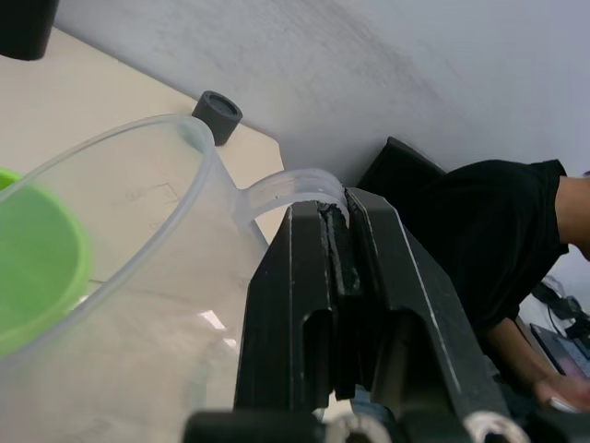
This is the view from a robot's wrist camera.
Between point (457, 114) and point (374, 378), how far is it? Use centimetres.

roughly 87.7 centimetres

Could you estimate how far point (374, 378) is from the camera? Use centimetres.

roughly 6.5 centimetres

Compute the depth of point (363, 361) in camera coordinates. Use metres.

roughly 0.065 metres

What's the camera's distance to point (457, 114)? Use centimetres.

roughly 81.9 centimetres

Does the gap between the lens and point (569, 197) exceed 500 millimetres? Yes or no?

yes

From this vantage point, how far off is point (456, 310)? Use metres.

roughly 0.062 metres

